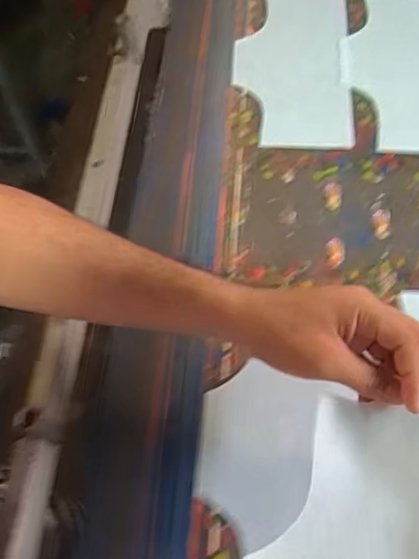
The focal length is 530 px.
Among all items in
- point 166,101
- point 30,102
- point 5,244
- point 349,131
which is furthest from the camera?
point 30,102

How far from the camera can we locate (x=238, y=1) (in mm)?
792

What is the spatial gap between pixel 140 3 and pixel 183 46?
0.387 feet

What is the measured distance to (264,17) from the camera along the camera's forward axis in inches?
29.20

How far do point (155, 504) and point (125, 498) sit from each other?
0.028 m

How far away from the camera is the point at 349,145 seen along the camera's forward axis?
610 mm

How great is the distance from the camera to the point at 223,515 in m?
0.420

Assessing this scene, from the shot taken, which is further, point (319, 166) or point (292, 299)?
point (319, 166)

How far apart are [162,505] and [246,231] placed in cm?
28.1

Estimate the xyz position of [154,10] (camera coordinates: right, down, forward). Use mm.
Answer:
(-81, -404, 815)

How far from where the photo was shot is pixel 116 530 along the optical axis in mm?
442

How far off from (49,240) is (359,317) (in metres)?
0.221

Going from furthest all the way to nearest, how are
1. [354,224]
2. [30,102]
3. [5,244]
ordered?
1. [30,102]
2. [354,224]
3. [5,244]

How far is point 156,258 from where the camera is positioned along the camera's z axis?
387 mm

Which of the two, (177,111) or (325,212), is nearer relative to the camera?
(325,212)

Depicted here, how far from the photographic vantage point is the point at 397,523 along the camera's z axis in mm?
310

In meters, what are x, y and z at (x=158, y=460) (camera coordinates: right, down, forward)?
(-0.045, 0.162, 0.468)

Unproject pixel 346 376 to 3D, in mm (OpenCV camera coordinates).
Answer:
(90, 64, 335)

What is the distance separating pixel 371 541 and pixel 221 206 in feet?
1.231

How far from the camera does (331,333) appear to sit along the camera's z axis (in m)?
0.339

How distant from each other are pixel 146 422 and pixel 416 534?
0.254m

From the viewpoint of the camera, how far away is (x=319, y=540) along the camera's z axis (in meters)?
0.307
